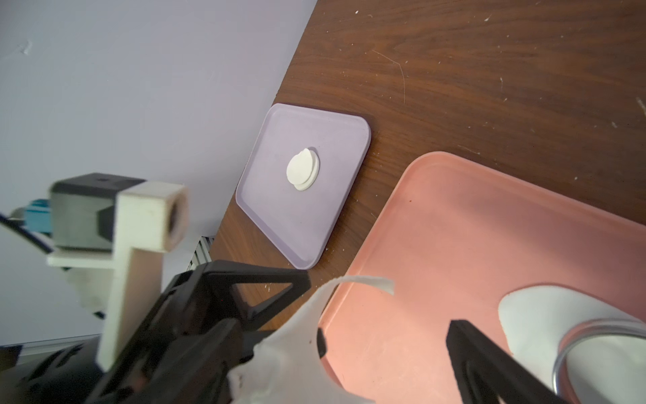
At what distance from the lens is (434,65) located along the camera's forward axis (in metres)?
0.28

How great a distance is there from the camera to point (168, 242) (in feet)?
0.37

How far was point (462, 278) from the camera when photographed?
0.681 ft

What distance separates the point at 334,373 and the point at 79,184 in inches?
10.91

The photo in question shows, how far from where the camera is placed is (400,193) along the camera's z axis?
265 millimetres

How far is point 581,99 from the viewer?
18.8cm

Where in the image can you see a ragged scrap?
(294,353)

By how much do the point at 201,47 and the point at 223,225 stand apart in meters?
0.35

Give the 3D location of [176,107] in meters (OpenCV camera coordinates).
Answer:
(-0.327, -0.190, 0.470)

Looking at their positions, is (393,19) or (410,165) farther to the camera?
(393,19)

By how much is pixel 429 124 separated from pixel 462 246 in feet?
0.45

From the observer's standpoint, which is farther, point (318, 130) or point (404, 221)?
point (318, 130)

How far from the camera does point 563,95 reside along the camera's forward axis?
0.643 feet

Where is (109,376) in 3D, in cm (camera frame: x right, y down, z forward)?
(-10.0, 7.1, 10.1)

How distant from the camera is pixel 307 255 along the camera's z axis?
0.34 meters

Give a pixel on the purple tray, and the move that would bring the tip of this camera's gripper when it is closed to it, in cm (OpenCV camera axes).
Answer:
(280, 216), offset (-9.5, -3.2, 31.1)

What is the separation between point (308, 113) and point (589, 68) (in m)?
0.36

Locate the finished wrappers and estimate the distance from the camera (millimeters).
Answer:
(301, 169), 386 millimeters

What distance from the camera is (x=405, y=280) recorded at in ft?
0.79
